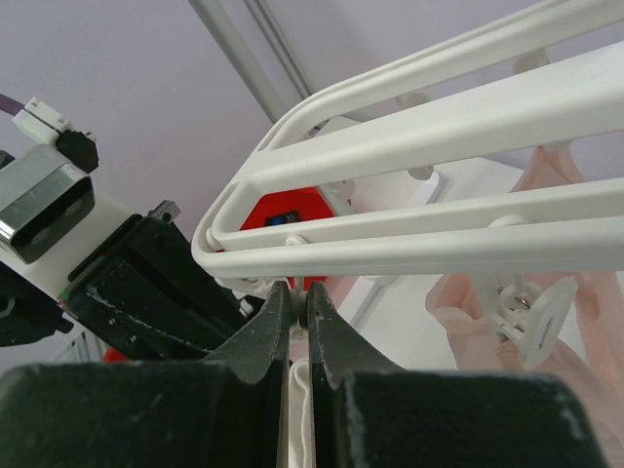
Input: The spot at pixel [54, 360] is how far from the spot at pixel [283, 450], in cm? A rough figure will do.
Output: 101 cm.
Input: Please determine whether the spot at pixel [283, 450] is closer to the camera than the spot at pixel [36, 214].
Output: Yep.
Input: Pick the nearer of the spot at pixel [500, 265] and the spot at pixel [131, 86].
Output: The spot at pixel [500, 265].
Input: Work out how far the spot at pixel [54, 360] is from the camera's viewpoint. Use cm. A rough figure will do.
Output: 86 cm.
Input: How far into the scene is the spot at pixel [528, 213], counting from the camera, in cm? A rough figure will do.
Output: 11 cm.
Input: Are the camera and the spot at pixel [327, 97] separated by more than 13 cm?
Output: Yep.
